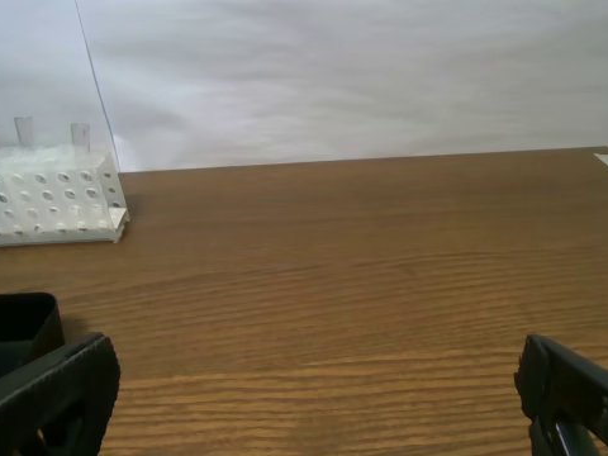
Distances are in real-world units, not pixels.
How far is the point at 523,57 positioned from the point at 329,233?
39.3 cm

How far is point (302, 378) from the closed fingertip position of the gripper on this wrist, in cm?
22.1

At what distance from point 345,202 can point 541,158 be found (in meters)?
0.34

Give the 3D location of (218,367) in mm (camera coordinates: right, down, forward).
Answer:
(-64, 106, 312)

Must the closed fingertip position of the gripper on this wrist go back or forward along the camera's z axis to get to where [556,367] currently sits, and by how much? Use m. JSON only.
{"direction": "back", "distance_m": 0.018}

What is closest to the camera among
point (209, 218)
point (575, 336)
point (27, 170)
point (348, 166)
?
point (575, 336)

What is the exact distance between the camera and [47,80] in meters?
0.55

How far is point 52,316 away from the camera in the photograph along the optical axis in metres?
0.30

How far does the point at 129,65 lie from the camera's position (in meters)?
0.55

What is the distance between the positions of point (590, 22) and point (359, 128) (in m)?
0.35

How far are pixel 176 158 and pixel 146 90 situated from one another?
0.336 feet

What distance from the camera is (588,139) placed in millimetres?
656

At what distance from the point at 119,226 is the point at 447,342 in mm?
366

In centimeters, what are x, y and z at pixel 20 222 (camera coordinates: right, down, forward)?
(-30.0, -0.6, 44.6)

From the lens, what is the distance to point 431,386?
0.958ft

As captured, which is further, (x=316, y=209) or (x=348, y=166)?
(x=348, y=166)

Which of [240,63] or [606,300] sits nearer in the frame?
[606,300]

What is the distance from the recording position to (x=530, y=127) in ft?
2.09

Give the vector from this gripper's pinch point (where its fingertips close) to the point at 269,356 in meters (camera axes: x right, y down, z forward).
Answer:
(-0.031, 0.070, 0.223)

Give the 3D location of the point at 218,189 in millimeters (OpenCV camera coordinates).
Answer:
(-116, -52, 569)

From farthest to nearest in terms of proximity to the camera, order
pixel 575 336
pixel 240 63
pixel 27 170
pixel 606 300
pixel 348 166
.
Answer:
pixel 348 166 → pixel 240 63 → pixel 27 170 → pixel 606 300 → pixel 575 336

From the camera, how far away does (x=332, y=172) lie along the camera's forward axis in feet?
1.99

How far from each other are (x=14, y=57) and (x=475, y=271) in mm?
608

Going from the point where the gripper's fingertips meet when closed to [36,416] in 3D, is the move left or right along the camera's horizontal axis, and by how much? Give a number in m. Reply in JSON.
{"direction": "left", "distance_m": 0.051}

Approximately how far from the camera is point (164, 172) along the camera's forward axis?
0.62 metres

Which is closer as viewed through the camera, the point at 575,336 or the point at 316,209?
the point at 575,336

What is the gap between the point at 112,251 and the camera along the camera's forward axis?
45.0 cm
